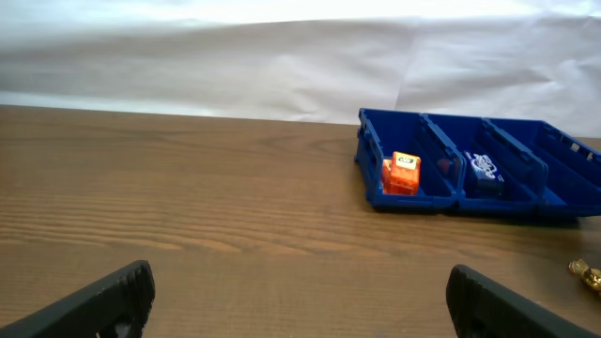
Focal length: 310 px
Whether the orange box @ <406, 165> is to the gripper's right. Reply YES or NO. YES
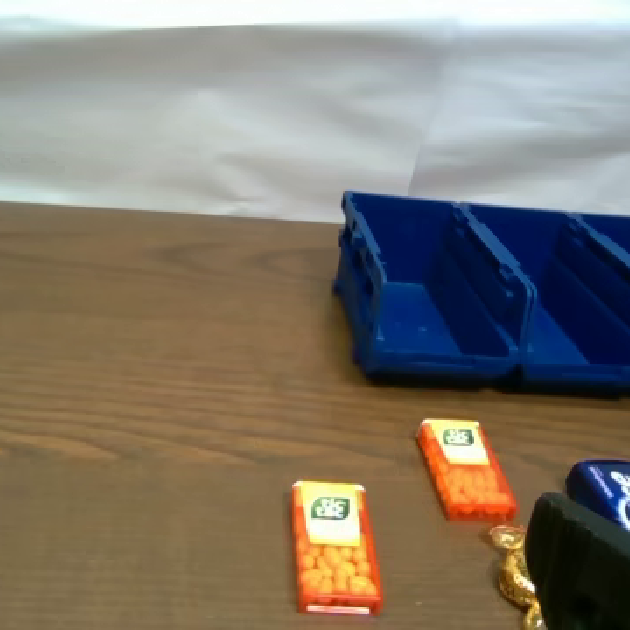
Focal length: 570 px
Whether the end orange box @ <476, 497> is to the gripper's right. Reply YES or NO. YES
